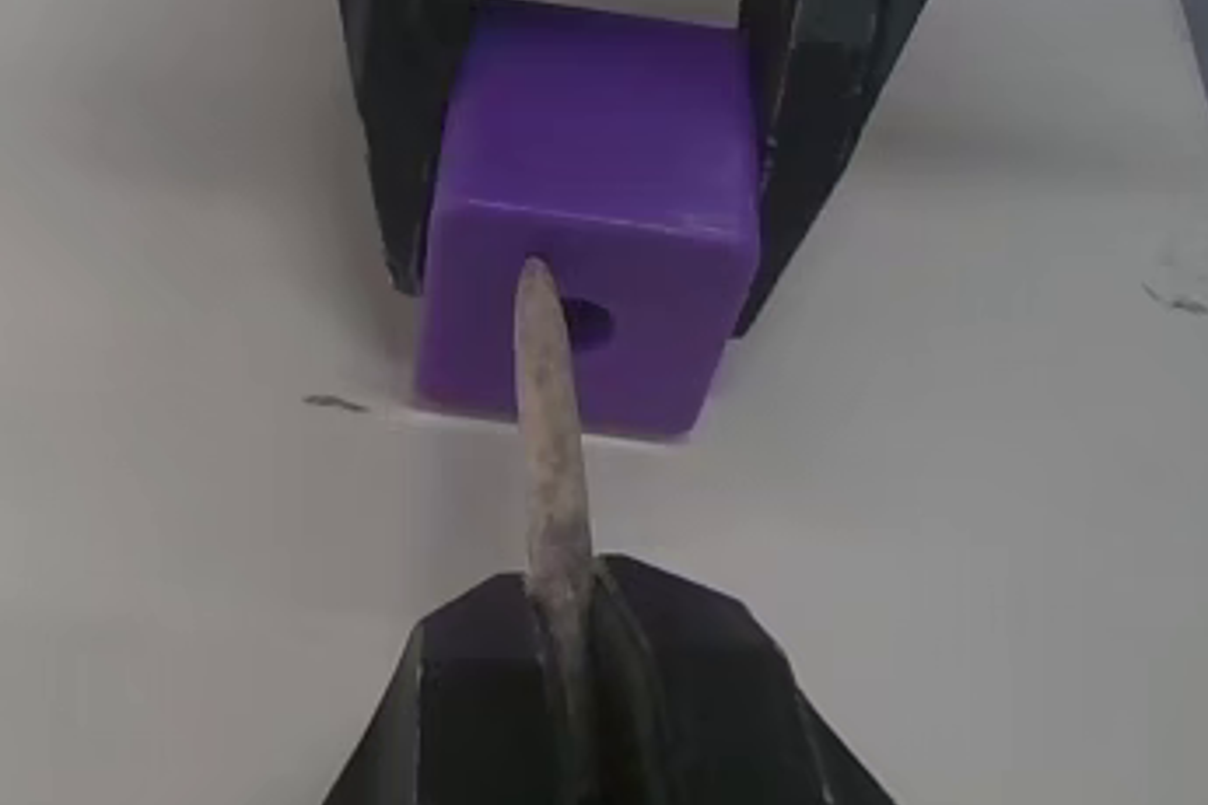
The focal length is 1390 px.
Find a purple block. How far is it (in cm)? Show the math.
Location: (600, 155)
Endpoints: (436, 198), (755, 241)
Size in the image = √((755 − 436)² + (241 − 198)²) = 322 px
True size ≈ 2.8 cm
Distance from the camera = focal length × true size ÷ size in the image = 1390 × 2.8 ÷ 322 = 12.1 cm
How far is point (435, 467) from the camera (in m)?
0.136
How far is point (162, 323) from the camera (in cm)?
14.3
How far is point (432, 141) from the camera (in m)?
0.128
